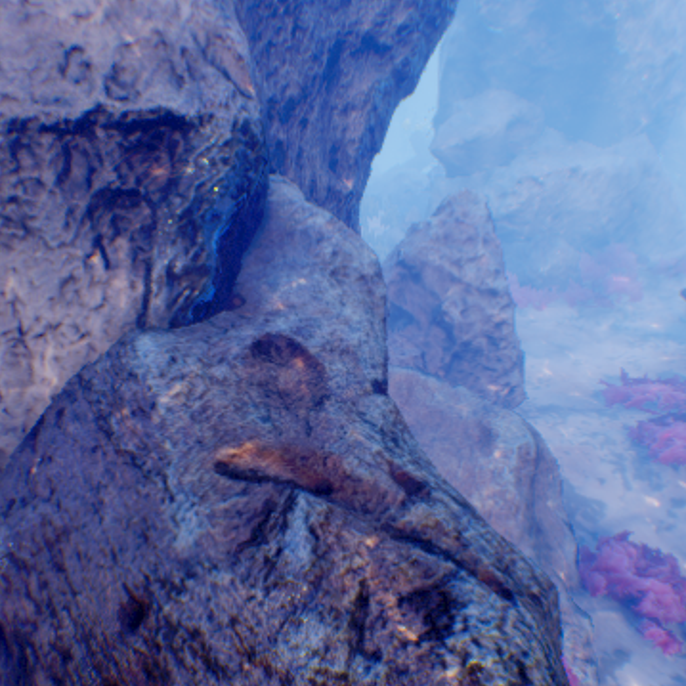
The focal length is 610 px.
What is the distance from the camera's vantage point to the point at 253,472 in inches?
132

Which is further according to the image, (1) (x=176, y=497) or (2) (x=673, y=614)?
(2) (x=673, y=614)

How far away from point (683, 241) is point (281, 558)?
23.1 meters

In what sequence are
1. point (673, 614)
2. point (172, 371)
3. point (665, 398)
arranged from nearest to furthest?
point (172, 371), point (673, 614), point (665, 398)

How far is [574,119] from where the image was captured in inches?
847

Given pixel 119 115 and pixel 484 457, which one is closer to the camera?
pixel 119 115

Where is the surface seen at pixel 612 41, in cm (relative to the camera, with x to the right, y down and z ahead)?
(770, -851, 1858)

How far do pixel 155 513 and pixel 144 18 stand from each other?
11.6 feet

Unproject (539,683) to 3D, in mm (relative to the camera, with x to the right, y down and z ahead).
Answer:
(789, 1369, 2337)

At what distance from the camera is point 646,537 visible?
917cm

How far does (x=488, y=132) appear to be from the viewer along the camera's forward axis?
19877mm

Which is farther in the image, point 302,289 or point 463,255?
point 463,255

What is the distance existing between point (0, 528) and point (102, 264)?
6.25 feet

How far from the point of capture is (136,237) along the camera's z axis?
460cm

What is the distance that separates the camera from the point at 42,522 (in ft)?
11.5

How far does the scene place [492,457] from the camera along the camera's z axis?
7.35 meters

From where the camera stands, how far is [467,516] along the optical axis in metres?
3.56

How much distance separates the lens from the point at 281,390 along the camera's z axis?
4.37 m

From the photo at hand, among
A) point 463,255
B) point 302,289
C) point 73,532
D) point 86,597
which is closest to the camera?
point 86,597

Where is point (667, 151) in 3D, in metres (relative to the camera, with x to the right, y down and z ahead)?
(13.90, -8.02, 27.37)

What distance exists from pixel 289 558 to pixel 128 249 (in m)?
2.80

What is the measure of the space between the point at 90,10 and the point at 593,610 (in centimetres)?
783

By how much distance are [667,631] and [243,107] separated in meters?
7.13
